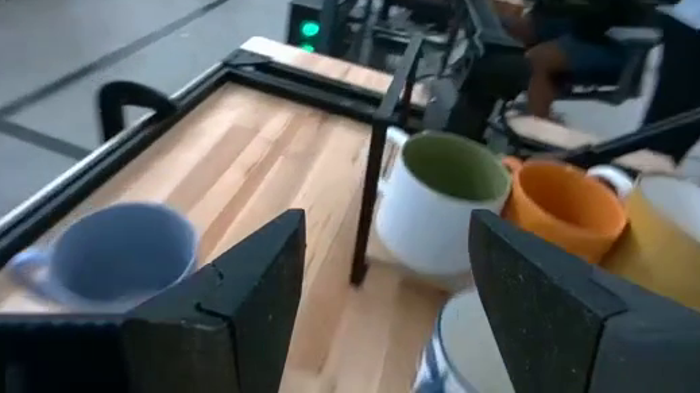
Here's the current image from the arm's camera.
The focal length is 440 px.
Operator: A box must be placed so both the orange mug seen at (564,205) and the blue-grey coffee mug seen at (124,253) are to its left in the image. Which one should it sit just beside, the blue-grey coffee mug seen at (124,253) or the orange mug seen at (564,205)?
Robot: The orange mug.
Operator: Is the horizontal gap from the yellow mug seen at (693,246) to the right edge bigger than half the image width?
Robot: No.
